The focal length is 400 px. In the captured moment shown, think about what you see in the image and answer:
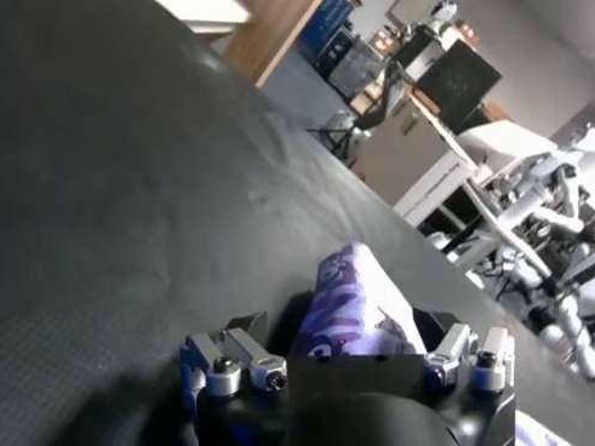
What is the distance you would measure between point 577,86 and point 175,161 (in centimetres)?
832.0

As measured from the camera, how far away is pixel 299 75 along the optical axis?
5001 mm

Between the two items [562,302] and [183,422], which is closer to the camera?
[183,422]

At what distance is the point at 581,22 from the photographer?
5.971m

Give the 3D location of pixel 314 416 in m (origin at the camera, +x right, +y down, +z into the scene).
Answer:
(0.006, 0.067, 0.137)

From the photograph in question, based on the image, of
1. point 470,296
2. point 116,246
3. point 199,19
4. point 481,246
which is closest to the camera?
point 116,246

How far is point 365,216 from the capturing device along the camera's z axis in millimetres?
485

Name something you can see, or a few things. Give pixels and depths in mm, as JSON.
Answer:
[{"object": "T-shirt", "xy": [350, 309], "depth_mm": 220}]

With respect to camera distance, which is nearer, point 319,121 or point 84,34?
point 84,34

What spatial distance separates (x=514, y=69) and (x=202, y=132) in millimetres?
8205

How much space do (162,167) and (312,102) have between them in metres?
4.416

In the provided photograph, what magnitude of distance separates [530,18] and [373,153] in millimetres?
7079

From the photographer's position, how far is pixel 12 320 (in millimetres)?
153

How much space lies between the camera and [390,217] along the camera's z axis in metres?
0.548

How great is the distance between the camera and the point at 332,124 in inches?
155.37

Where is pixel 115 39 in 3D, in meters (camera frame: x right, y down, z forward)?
(-0.163, -0.165, 0.369)

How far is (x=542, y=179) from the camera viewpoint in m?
2.656

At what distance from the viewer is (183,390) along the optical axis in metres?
0.167
